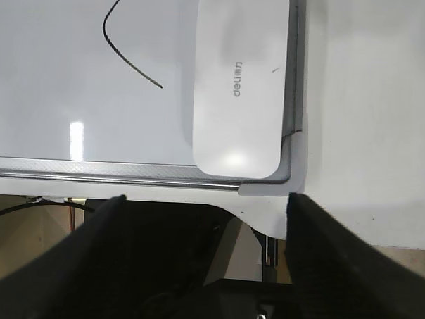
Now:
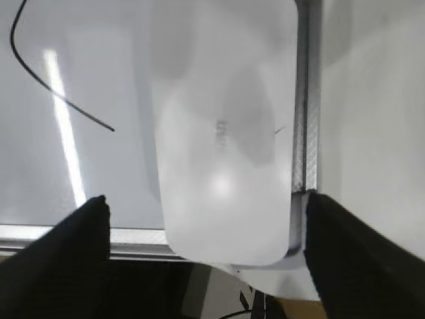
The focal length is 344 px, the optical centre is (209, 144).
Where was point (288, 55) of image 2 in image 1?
[282, 23]
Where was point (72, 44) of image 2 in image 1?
[143, 29]
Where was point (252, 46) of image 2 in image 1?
[260, 17]
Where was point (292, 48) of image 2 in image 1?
[284, 19]
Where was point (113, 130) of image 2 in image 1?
[162, 87]
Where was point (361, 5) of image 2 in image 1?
[332, 11]
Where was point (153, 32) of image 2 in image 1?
[200, 9]
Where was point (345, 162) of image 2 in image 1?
[324, 118]
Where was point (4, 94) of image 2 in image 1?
[91, 61]
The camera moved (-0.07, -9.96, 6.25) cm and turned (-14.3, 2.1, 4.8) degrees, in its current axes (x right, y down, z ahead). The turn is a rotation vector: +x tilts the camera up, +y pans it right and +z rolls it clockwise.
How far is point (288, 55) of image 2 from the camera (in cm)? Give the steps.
Match in image 1: (282, 23)
Lens distortion: small
Corrected for the turn = (282, 23) rotated by (14.3, -2.1, -4.8) degrees = (262, -90)
Parallax in y = -90 - 55 = -145 px
Pixels from centre = -90 - 144 = -234 px
Depth = (focal length * move down - pixels from centre * move ahead) / parallax = (344 * (-9.96) - (-234) * 6.25) / (-145) = (-3426.24 - (-1462.5)) / (-145) = -1963.74 / (-145) = 13.5 cm
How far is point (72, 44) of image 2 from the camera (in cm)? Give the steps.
Match in image 1: (143, 29)
Lens distortion: small
Corrected for the turn = (143, 29) rotated by (14.3, -2.1, -4.8) degrees = (106, -71)
Parallax in y = -71 - 44 = -115 px
Pixels from centre = -71 - 144 = -215 px
Depth = (focal length * move down - pixels from centre * move ahead) / parallax = (344 * (-9.96) - (-215) * 6.25) / (-115) = (-3426.24 - (-1343.75)) / (-115) = -2082.49 / (-115) = 18.1 cm
